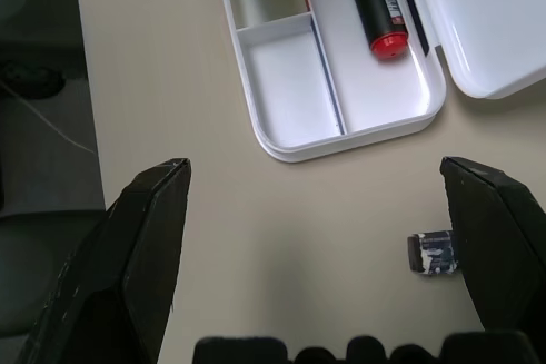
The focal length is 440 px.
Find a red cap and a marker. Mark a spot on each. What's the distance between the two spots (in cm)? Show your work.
Red cap: pixel (391, 43), depth: about 19.8 cm
Marker: pixel (379, 10), depth: about 19.9 cm
Gap across the image: about 1.6 cm
Depth gap = 19.9 - 19.8 = 0.1 cm
Distance = sqrt(gap across the image^2 + depth gap^2) = sqrt(1.6^2 + 0.1^2) = 1.6 cm
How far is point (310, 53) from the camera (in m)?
0.21
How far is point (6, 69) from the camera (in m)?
0.41
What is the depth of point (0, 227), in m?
0.33
